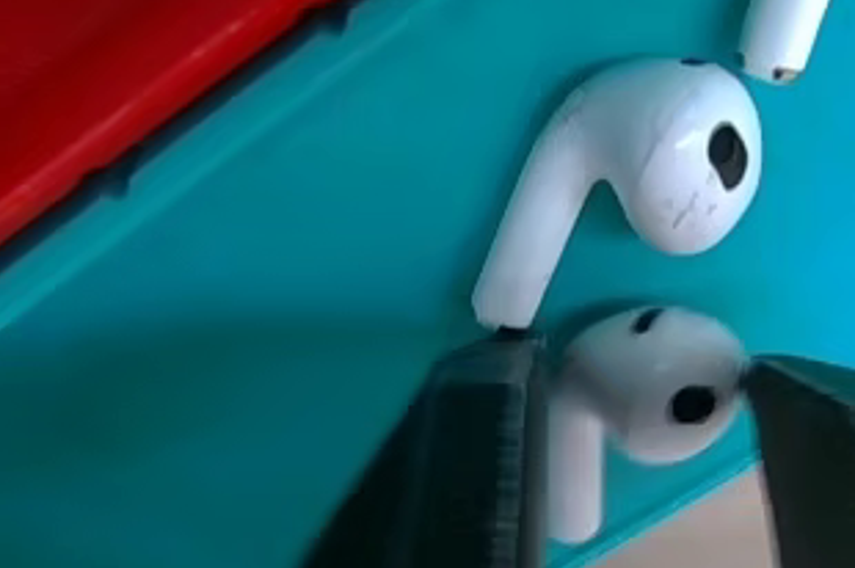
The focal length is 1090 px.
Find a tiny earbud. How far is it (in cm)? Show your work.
Pixel: (668, 130)
Opposite edges: (501, 225), (754, 116)
Size in pixels = √((754 − 501)² + (225 − 116)²) = 275 px
Real size ≈ 2.4 cm
Distance = focal length × real size ÷ size in pixels = 1090 × 2.4 ÷ 275 = 9.5 cm
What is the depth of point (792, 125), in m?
0.098
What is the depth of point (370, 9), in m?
0.068
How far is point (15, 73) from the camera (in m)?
0.088
